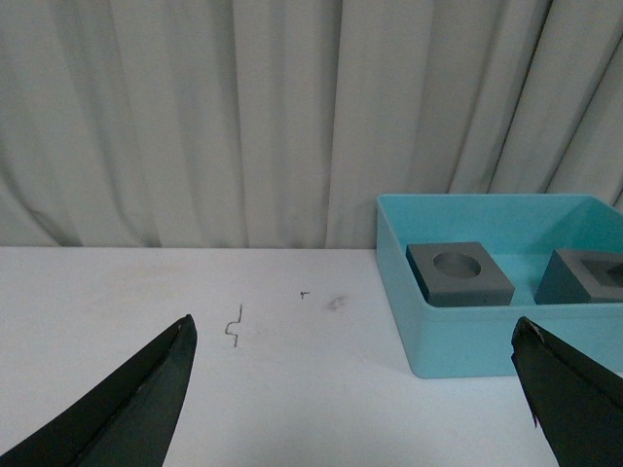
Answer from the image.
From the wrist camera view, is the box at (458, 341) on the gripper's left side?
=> Nope.
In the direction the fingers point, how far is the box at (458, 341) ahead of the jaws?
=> ~18.5 centimetres.
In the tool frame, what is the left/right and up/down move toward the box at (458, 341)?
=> Right: 12.7 centimetres / down: 19.1 centimetres.
